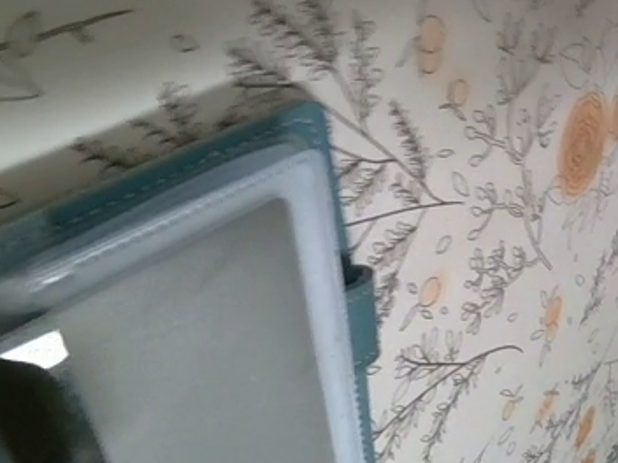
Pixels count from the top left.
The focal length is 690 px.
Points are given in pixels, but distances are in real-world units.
Input: Now find how far the point at column 208, row 86 is from the point at column 569, row 295.
Output: around 0.198 meters
Input: what depth is the point at column 569, row 295 at
Output: around 0.269 meters
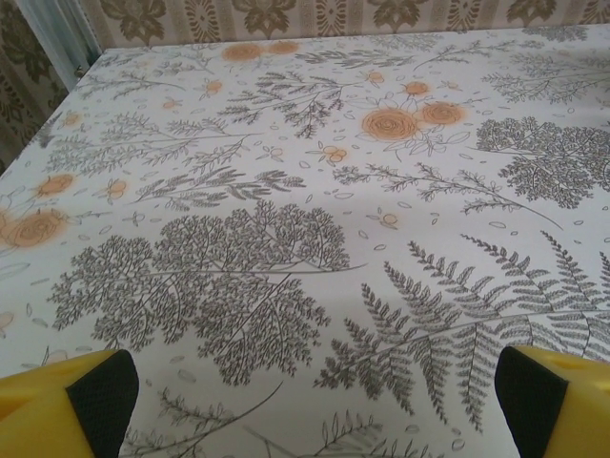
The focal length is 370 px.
Input: Now find how far the point at column 87, row 279 is from the point at column 315, row 407.
Output: around 0.138 meters
Input: what depth is the point at column 260, row 434 at
Output: around 0.144 meters
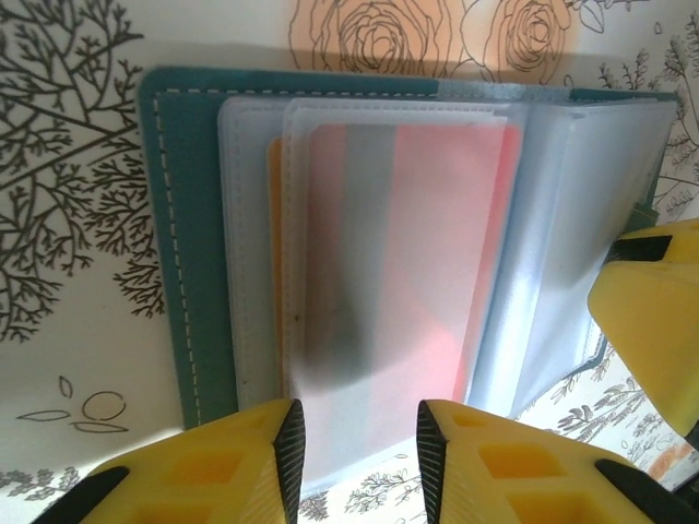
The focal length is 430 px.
Input: Now find how far the point at column 643, row 19 is from the point at column 277, row 421.
Output: around 0.142 meters
Input: what depth is the point at column 643, row 19 at
Output: around 0.118 meters
